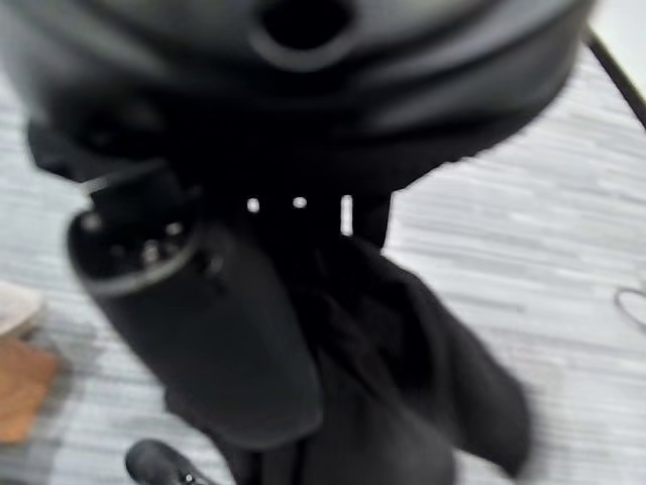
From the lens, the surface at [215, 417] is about 71 mm away.
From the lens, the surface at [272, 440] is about 81 mm away.
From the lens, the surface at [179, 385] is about 63 mm away.
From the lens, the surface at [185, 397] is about 66 mm away.
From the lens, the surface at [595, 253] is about 896 mm away.
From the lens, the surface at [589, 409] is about 709 mm away.
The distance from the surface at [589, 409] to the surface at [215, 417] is 970 mm.
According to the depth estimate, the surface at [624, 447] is 682 mm from the camera.
